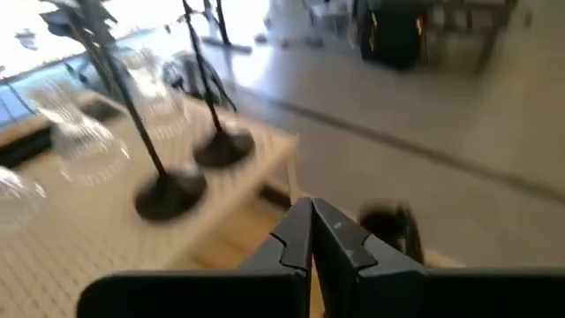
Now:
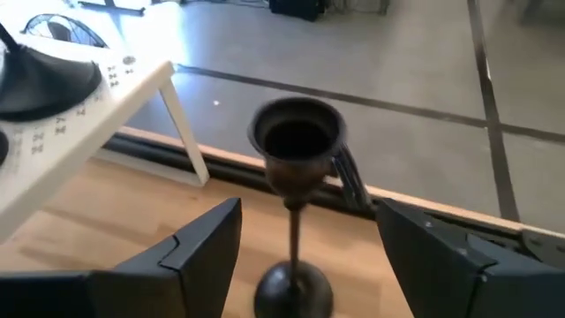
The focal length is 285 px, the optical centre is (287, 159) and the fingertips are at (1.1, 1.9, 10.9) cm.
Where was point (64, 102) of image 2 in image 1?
[236, 160]
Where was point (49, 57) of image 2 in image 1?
[233, 133]
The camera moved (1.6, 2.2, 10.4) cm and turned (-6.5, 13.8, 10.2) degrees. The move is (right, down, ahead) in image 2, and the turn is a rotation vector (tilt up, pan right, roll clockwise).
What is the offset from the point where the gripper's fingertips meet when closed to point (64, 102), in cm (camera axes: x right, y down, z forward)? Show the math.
Match in image 1: (236, 160)
Lens distortion: small
Without the rotation = (236, 160) rotated by (6.5, -13.8, -10.2) degrees = (158, 143)
Parallax in x = 158 - 64 = 94 px
Pixels from centre = 158 - 287 = -129 px
Depth = (focal length × move right - pixels from centre × move ahead) / parallax = (285 × 1.6 - (-129) × 10.4) / 94 = (456 - (-1341.6)) / 94 = 1797.6 / 94 = 19.1 cm
Right of the camera ≈ -15.2 cm
Down from the camera ≈ -3.9 cm
From the fingertips = (right, down, depth) - fingertips = (-15.2, -3.9, 19.1) - (1.1, 1.9, 10.9) = (-16.3, -5.8, 8.2) cm
Would the fingertips close on that exact spot? no
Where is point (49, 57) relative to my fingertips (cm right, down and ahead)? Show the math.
Match in image 1: (233, 133)
Lens distortion: small
Without the rotation = (233, 133) rotated by (6.5, -13.8, -10.2) degrees = (148, 114)
Parallax in x = 148 - 49 = 99 px
Pixels from centre = 148 - 287 = -139 px
Depth = (focal length × move right - pixels from centre × move ahead) / parallax = (285 × 1.6 - (-139) × 10.4) / 99 = (456 - (-1445.6)) / 99 = 1901.6 / 99 = 19.2 cm
Right of the camera ≈ -16.3 cm
Down from the camera ≈ -7.0 cm
From the fingertips = (right, down, depth) - fingertips = (-16.3, -7.0, 19.2) - (1.1, 1.9, 10.9) = (-17.4, -8.9, 8.3) cm
Would the fingertips close on that exact spot? no
